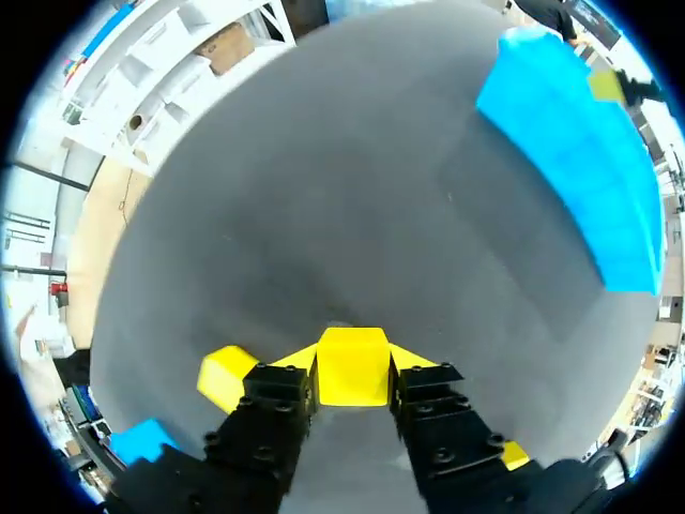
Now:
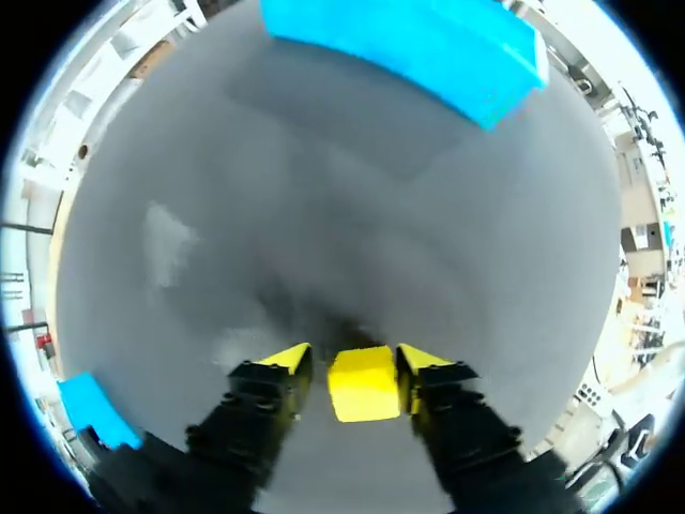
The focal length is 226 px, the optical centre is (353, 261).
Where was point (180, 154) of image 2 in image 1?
[380, 263]
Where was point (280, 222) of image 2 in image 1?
[489, 373]
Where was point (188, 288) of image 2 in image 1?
[383, 416]
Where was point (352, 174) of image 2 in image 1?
[540, 336]
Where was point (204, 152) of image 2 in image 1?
[423, 278]
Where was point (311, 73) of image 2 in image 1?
[526, 202]
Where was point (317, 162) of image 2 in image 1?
[524, 323]
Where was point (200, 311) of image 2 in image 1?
[391, 432]
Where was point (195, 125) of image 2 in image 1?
[399, 223]
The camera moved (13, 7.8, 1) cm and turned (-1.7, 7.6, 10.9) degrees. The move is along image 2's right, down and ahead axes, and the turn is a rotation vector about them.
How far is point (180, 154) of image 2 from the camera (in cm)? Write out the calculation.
In image 1: (380, 263)
Lens distortion: too large to triangulate
Depth by eye: about 12.0 cm
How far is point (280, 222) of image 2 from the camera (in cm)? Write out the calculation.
In image 1: (489, 373)
Lens distortion: too large to triangulate
Depth by eye: about 12.4 cm
